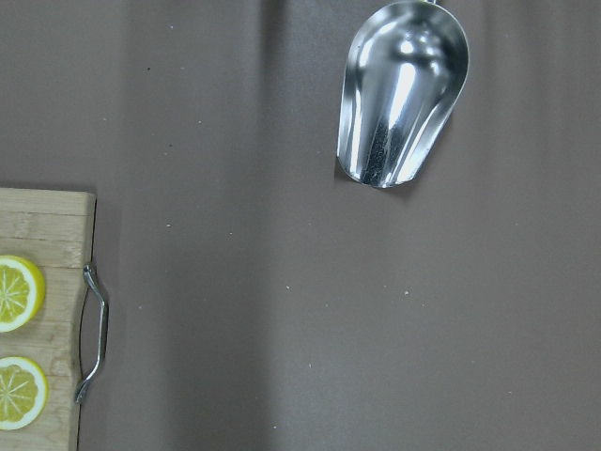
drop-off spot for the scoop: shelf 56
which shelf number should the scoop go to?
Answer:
shelf 56
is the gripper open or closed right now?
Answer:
can't tell, since no gripper fingers are visible in the photo.
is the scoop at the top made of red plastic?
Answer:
no, the scoop is shiny silver metal.
what is distance of the surface at (396,315) to the camera
I need it in cm. Number only.
Answer:
37.5
depth from camera for the metal scoop at (403,89)
I need it in cm. Number only.
Answer:
35.8
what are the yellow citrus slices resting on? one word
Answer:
board
